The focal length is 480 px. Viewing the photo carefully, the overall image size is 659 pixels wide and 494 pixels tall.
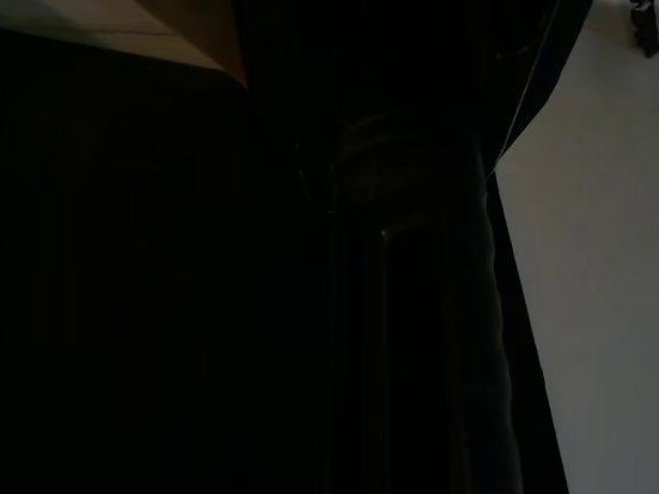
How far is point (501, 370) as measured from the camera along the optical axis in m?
0.058

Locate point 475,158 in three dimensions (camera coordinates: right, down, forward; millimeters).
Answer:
(21, -12, 66)

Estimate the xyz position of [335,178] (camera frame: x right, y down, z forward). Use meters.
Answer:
(0.001, -0.010, 0.068)

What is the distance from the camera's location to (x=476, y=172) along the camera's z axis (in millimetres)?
65

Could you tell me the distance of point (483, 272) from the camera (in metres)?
0.059

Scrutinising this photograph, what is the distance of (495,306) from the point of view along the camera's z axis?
5.9cm

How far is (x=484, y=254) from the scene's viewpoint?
60 millimetres

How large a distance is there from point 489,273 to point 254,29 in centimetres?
4.4

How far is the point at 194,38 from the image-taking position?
1.842 feet

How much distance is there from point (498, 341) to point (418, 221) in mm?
18

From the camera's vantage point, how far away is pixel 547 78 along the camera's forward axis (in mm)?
68

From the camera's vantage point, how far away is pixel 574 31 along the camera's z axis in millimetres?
63

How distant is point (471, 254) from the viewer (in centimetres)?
6.0

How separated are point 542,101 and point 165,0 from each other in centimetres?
57.5

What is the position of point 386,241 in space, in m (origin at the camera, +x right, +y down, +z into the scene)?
(0.008, -0.001, 0.061)
